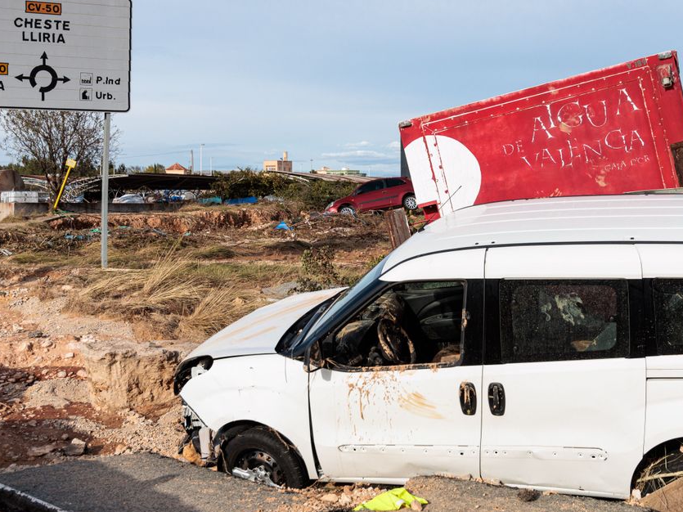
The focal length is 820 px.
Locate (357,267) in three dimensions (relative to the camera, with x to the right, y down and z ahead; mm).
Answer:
(278, 209, 14436)

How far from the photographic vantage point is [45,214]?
24.8 meters

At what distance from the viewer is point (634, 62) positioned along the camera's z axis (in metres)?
8.28

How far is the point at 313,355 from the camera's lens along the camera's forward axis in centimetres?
466

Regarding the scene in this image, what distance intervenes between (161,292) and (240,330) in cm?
515

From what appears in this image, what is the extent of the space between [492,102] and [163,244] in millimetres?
11555

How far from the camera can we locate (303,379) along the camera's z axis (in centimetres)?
469

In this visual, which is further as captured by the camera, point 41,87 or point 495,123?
point 41,87

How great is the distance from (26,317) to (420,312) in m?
6.37

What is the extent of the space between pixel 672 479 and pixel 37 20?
11927mm

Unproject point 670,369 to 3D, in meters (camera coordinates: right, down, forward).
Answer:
(1.66, 0.57, 4.06)

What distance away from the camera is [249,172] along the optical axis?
37.6 m

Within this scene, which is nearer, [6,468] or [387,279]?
[387,279]

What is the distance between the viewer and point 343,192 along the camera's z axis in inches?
1259

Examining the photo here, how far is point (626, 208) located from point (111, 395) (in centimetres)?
452

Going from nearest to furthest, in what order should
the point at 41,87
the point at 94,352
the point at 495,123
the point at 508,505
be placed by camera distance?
the point at 508,505, the point at 94,352, the point at 495,123, the point at 41,87

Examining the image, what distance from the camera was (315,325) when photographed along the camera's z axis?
4.85 metres

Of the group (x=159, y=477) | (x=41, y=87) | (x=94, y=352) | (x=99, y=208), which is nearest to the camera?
(x=159, y=477)

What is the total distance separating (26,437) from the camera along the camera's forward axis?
635cm

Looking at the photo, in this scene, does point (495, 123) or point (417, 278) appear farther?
point (495, 123)

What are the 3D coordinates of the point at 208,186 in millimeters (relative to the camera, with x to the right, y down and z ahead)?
(-6109, -3216, 37951)

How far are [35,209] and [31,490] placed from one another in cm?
2287

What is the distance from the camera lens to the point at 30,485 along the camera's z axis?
4.77 m
